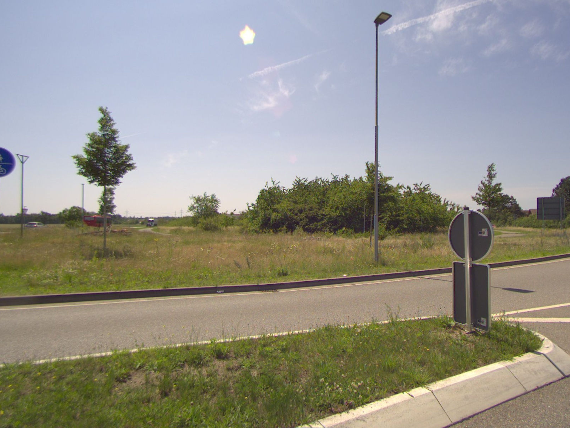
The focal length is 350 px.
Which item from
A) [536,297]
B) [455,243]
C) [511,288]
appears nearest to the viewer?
[455,243]

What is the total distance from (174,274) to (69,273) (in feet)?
7.75

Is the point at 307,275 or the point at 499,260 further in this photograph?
the point at 499,260

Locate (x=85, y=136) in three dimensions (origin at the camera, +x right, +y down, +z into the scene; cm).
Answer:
(-715, -267, 1321)

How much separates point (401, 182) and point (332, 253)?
126 ft

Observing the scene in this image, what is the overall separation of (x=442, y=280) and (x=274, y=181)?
4791cm

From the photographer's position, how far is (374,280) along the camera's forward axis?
9.06 metres

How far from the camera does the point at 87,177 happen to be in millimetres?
13254

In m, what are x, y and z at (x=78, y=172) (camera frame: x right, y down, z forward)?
(-7.48, -1.45, 13.34)

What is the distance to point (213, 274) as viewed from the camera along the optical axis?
9.40 meters

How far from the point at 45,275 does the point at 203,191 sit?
63871 mm

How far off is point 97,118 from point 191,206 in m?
58.9

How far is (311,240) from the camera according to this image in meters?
15.4

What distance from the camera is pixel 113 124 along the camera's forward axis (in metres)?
14.0

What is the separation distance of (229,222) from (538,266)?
49359 mm

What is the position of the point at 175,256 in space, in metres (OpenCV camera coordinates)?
(-3.56, 1.34, 11.71)

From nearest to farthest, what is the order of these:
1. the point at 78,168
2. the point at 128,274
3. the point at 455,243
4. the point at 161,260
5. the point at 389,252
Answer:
the point at 455,243
the point at 128,274
the point at 161,260
the point at 389,252
the point at 78,168

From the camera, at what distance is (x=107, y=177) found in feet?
44.3

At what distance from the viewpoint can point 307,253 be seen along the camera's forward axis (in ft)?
42.5

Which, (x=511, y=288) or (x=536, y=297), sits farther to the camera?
(x=511, y=288)

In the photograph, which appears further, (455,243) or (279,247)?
(279,247)

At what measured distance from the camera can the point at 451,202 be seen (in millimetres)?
49515

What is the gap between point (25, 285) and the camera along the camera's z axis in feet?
25.2
